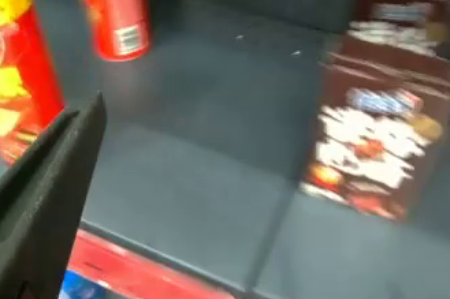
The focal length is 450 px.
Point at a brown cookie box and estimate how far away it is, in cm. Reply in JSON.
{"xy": [391, 88], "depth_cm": 34.3}
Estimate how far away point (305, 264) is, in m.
0.36
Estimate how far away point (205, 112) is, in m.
0.47
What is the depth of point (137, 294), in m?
0.37
